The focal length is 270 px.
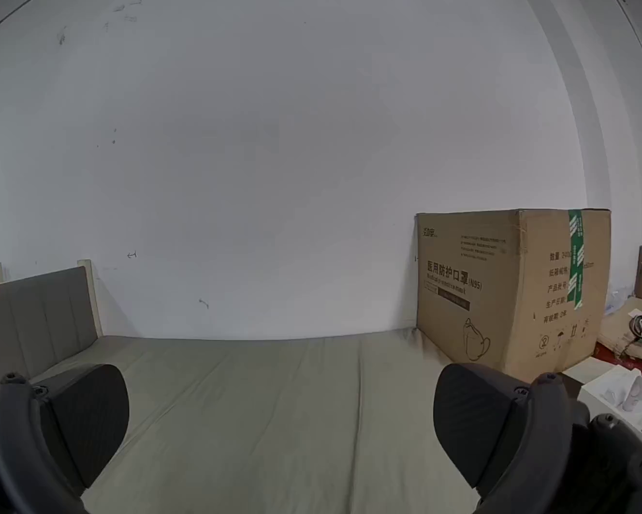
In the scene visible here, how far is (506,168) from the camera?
1.140 meters

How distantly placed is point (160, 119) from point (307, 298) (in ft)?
3.363

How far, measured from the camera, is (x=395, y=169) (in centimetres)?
110.4

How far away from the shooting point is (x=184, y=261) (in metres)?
1.052

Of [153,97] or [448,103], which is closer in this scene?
[153,97]

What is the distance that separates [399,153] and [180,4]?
1.384 metres

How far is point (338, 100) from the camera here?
1047 mm

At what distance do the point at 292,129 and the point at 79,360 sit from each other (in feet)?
4.264

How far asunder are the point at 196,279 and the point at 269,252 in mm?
334

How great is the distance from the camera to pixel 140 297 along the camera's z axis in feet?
3.428

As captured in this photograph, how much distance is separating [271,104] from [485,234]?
3.077ft

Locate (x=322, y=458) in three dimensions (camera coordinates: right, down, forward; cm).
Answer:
(1.9, 41.8, 47.8)

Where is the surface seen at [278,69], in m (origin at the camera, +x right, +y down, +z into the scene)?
(-0.159, -0.813, 1.002)

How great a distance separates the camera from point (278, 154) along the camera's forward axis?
1049mm

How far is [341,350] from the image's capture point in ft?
3.292

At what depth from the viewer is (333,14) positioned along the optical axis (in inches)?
38.93

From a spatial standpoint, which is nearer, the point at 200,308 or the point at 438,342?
the point at 438,342

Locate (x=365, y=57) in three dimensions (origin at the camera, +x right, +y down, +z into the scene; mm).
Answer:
(236, -895, 1031)

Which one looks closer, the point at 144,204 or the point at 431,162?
the point at 144,204

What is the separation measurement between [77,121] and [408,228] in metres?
1.721

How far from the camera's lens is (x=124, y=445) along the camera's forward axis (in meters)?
0.415
